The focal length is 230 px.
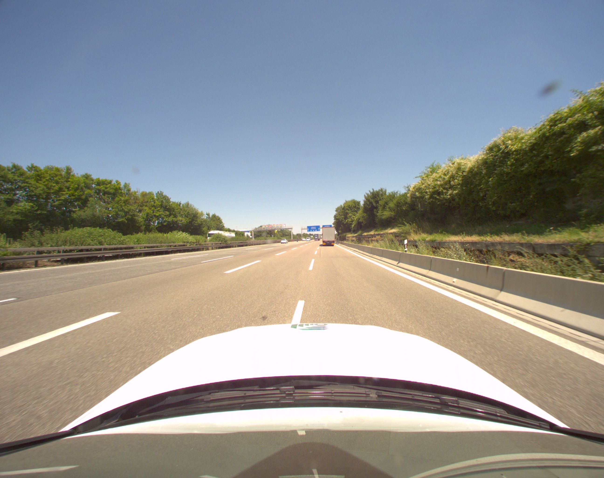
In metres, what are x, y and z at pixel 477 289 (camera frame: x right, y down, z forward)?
(4.68, 1.40, 6.17)

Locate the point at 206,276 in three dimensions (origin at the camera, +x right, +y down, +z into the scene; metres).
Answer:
(-4.29, 1.65, 9.73)

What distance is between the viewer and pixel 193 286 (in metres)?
7.69

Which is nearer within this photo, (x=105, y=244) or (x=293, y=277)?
(x=293, y=277)

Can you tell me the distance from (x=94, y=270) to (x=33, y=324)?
9824 millimetres

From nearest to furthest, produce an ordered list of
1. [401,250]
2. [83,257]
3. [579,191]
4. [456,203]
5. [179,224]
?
[579,191] < [456,203] < [401,250] < [83,257] < [179,224]

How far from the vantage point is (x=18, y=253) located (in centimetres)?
1244

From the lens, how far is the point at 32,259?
1280 centimetres

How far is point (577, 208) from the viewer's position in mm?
6331

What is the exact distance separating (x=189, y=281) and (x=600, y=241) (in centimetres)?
1124

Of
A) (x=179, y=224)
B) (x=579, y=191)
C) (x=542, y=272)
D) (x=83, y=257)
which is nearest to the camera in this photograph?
(x=542, y=272)

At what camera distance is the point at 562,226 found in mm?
6932

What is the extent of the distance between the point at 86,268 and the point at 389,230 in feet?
72.3

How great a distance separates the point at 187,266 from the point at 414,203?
1609 centimetres

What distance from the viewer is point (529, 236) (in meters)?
6.85

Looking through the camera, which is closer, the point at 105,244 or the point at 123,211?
the point at 105,244

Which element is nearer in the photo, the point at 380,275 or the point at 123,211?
the point at 380,275

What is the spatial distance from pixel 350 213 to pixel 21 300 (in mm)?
54227

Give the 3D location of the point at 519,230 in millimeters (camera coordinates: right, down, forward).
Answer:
(7380, -230, 7824)

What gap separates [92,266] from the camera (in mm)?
13860

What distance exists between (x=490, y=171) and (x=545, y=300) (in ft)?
23.1

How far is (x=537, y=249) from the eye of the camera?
6038mm

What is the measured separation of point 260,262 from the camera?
1529 cm
